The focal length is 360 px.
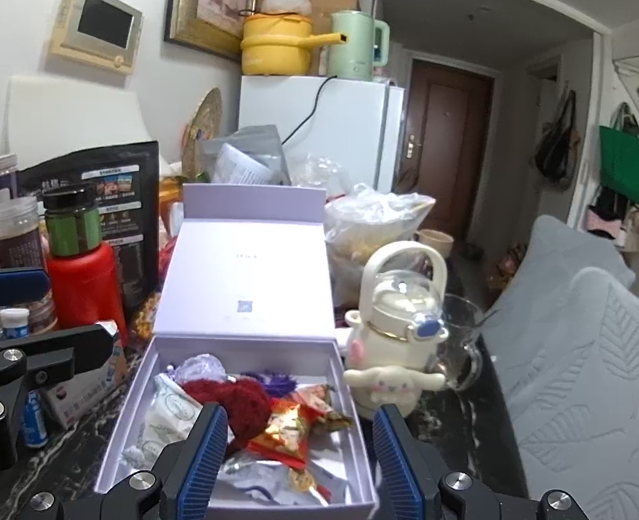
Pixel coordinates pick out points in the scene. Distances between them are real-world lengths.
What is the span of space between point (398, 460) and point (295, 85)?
1.11m

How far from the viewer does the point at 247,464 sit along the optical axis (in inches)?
10.10

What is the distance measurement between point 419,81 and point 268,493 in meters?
3.99

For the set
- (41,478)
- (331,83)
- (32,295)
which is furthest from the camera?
(331,83)

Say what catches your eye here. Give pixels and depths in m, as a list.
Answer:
- white printed packet (169, 414): 0.254 m
- black bag (117, 193): 0.446 m
- cream cartoon kettle (401, 321): 0.322 m
- red bottle (85, 286): 0.354 m
- red-gold snack packet (288, 428): 0.269 m
- open lilac box (244, 518): 0.209 m

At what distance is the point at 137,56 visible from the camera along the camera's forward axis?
0.64 meters

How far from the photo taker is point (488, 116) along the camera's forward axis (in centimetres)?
334.5

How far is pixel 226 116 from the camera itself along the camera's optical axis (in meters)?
1.16

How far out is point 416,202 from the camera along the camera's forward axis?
21.97 inches

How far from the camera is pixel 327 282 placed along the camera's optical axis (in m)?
0.48

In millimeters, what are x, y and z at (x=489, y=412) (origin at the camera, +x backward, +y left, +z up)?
(-401, -229, -192)

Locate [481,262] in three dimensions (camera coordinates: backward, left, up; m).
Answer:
(-3.318, -1.619, 0.016)

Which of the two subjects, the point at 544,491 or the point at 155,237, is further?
the point at 155,237

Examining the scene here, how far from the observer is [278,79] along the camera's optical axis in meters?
1.02

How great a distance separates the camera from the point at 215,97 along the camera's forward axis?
0.73 meters

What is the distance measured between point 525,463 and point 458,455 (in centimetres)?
17.4

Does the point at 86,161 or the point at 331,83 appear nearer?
the point at 86,161

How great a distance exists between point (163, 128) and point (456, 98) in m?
3.50
